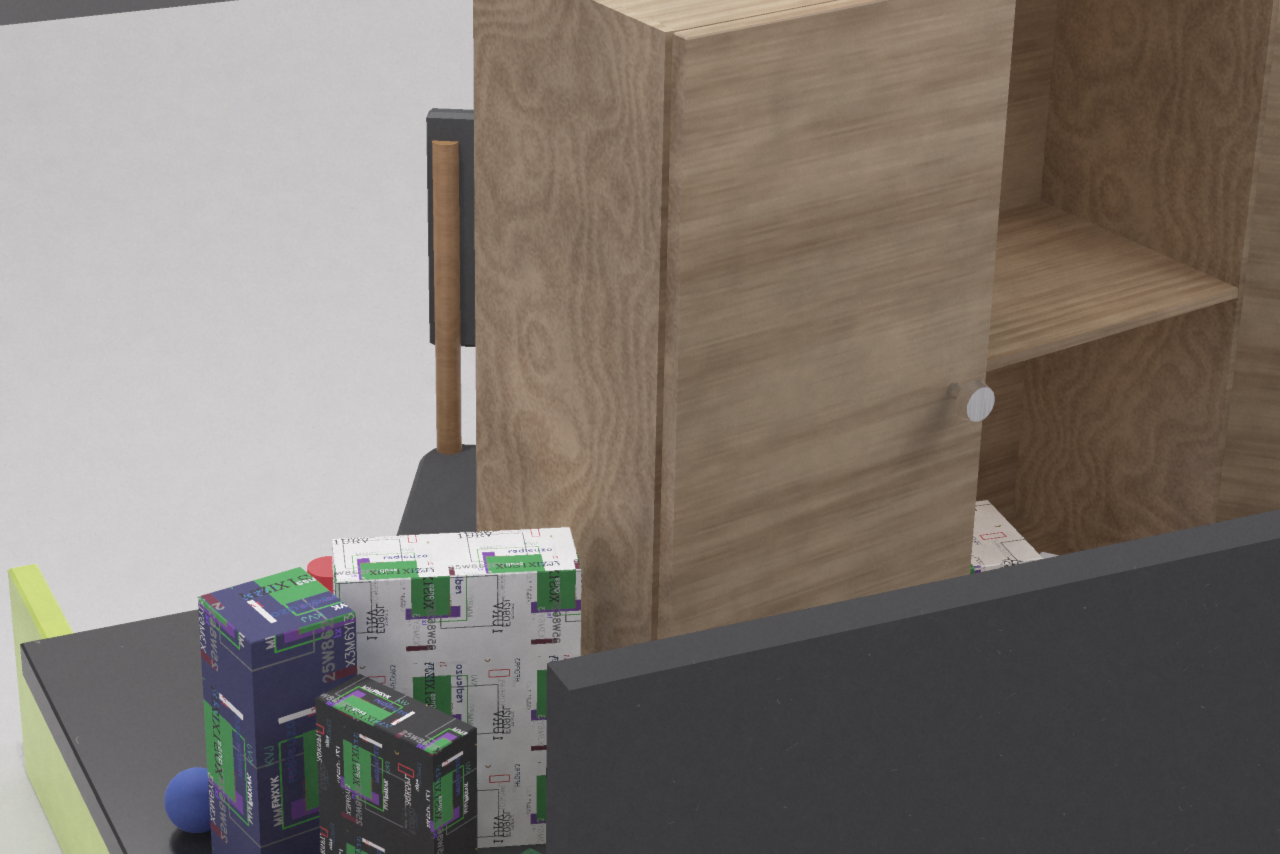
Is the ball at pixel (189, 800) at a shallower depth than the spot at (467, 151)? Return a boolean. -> True
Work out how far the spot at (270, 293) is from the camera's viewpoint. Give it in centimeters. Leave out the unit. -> 464
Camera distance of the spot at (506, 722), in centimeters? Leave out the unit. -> 177
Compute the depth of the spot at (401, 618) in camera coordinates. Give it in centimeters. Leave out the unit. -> 173
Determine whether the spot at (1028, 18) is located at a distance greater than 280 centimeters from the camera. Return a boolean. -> False
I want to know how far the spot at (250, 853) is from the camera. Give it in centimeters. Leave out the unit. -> 173
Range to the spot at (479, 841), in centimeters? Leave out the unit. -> 181
